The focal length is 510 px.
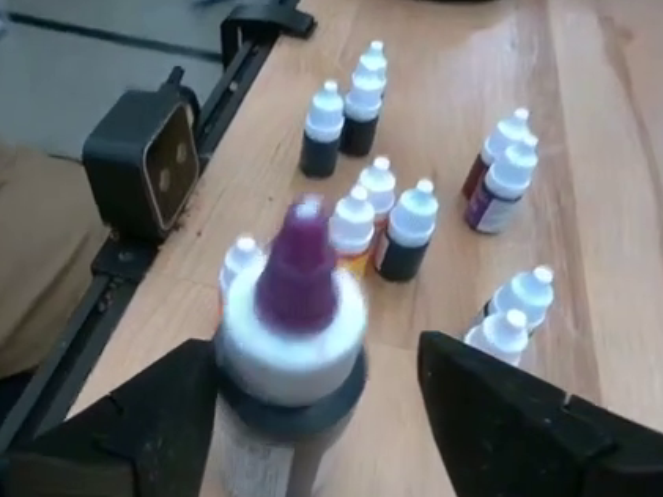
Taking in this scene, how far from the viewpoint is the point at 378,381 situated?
19.4 cm

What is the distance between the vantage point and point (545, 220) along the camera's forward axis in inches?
10.33

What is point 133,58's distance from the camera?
182.0cm

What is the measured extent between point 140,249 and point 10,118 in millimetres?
1671

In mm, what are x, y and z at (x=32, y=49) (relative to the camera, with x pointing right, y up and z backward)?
(-1113, 744, -1796)

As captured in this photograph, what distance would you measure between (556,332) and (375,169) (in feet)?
0.331

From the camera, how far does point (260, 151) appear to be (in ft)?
0.890

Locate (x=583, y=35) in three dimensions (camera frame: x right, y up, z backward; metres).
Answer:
(0.180, 0.154, -0.397)

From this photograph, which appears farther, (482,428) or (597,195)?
(597,195)

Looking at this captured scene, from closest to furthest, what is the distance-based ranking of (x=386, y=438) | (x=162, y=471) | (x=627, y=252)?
(x=162, y=471), (x=386, y=438), (x=627, y=252)

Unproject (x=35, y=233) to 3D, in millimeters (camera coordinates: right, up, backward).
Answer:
(-302, 16, -488)

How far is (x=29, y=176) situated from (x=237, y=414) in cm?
53.7

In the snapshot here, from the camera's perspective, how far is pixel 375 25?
0.375 meters

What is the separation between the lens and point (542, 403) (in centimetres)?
7.6

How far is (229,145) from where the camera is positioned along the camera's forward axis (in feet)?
0.893

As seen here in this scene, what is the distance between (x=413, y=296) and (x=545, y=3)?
32.0cm

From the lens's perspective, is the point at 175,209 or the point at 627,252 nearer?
the point at 175,209

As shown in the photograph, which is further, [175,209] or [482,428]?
[175,209]

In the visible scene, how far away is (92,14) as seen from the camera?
1997 mm

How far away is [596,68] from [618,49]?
0.124ft

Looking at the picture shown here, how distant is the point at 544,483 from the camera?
0.069m

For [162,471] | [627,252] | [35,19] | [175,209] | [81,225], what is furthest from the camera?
[35,19]

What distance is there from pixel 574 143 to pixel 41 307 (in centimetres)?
47.2
